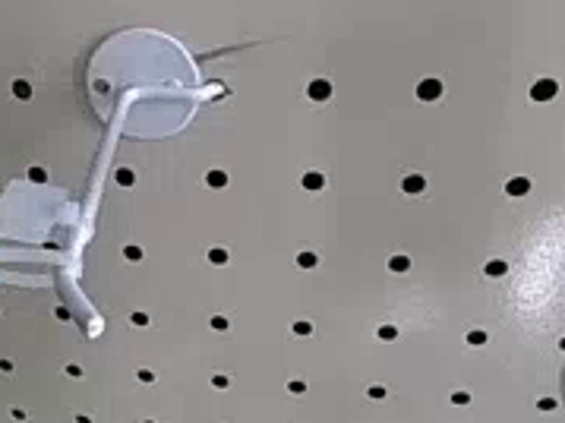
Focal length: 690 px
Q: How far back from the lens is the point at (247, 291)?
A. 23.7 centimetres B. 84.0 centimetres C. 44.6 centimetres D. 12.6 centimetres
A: A
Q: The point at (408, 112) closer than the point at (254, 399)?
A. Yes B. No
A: A
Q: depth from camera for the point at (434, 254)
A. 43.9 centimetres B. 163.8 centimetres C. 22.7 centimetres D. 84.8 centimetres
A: C
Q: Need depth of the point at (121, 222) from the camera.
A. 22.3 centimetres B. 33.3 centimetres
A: A
